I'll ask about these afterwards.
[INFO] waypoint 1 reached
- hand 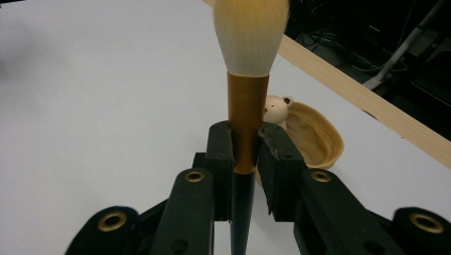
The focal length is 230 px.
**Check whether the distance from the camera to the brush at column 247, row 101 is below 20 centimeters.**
Yes

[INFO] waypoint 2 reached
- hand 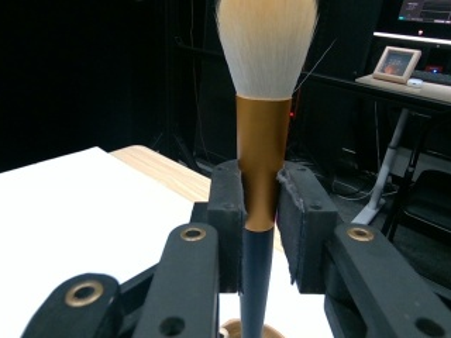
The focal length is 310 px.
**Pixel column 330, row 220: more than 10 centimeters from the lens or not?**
No

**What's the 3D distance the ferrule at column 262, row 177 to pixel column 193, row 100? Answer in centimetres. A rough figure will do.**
158 centimeters

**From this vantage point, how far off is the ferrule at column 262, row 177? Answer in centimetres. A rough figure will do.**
9 centimeters

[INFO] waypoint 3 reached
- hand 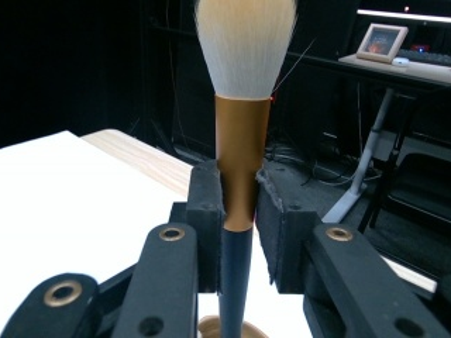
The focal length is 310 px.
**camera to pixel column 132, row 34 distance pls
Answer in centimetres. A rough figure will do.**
133 centimeters

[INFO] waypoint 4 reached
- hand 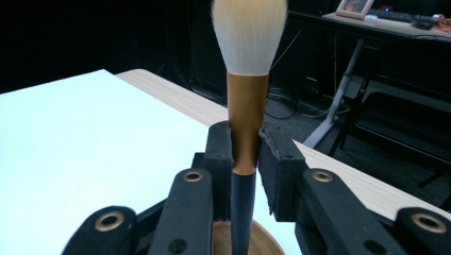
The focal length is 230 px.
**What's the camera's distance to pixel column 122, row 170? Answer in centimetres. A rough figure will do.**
31 centimeters

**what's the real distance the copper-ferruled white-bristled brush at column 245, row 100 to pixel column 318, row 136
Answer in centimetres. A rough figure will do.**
155 centimeters

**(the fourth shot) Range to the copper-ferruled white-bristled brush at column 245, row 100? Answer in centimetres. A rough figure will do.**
8 centimeters

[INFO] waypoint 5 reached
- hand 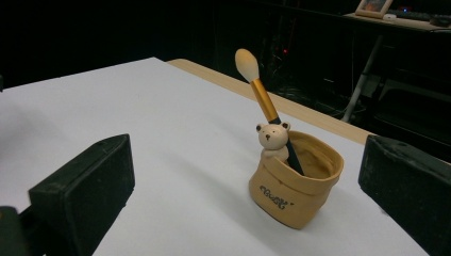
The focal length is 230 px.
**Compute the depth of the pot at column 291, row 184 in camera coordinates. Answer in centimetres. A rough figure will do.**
21 centimeters

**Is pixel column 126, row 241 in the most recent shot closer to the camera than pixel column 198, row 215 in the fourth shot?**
No

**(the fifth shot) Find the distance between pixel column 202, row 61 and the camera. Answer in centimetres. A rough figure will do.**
164 centimeters

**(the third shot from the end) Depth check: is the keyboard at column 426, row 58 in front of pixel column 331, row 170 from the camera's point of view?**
Yes

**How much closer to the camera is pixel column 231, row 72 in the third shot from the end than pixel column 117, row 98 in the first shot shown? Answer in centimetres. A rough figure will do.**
24 centimeters

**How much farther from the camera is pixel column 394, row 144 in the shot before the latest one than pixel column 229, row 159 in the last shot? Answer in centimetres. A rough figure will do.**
51 centimeters

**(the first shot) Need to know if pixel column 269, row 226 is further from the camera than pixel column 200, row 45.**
No

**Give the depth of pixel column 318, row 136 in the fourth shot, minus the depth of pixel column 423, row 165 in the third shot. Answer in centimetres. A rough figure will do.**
44 centimeters

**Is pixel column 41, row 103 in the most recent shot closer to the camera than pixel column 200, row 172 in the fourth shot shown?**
No

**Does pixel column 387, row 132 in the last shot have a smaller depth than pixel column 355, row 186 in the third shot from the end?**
Yes

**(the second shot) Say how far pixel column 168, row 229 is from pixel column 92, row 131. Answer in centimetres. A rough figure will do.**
102 centimeters

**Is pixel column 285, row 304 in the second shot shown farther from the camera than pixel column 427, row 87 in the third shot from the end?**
No

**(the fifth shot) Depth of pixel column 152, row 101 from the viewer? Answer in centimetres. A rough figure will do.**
45 centimeters

